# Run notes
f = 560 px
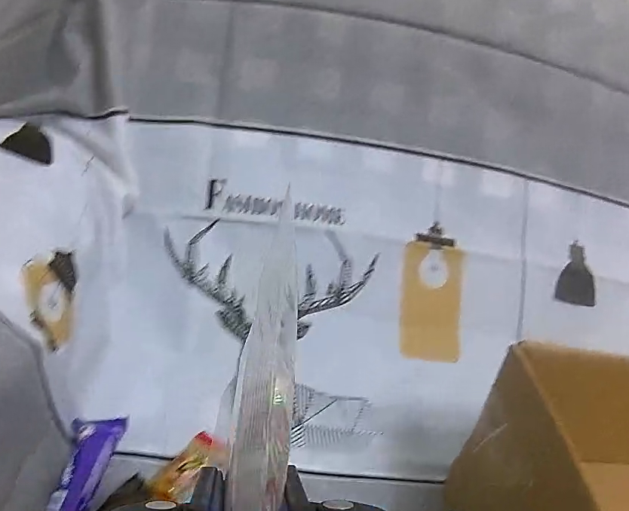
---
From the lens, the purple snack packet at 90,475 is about 312 mm away.
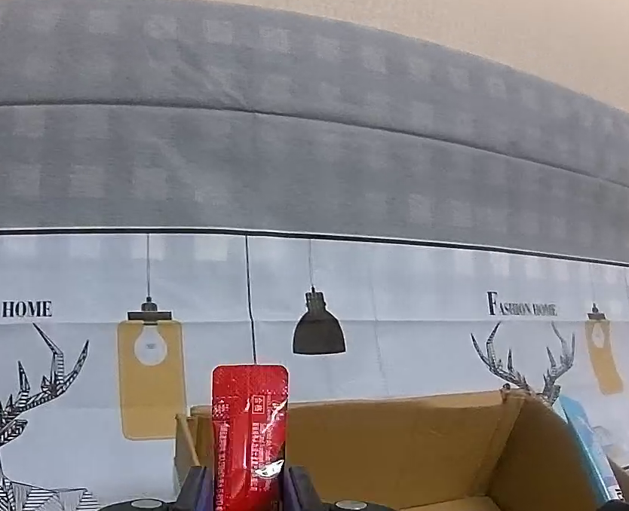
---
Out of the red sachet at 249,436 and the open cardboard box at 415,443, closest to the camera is the red sachet.
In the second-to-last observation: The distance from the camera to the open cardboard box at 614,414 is 386 mm.
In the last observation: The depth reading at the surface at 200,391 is 494 mm.
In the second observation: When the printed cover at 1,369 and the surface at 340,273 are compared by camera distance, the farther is the surface at 340,273.
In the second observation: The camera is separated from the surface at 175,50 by 540 mm.
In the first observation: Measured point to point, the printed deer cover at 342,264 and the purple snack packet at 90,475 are 290 mm apart.
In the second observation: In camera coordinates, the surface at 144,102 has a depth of 527 mm.
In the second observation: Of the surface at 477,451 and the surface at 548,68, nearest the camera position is the surface at 477,451.
